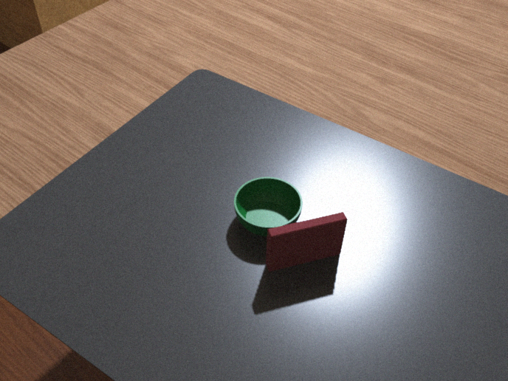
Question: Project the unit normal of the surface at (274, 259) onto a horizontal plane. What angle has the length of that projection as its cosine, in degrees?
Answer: 0

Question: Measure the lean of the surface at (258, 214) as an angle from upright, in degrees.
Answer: 90

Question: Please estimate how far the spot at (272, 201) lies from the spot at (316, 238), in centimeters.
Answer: 8.9

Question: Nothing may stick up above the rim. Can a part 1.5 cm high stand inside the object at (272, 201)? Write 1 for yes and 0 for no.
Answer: 1

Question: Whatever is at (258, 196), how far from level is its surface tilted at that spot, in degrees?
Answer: 57

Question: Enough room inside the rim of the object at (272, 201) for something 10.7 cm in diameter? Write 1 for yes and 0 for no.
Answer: 0

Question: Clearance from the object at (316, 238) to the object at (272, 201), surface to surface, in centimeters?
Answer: 1.9

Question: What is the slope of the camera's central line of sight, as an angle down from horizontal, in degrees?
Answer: 46

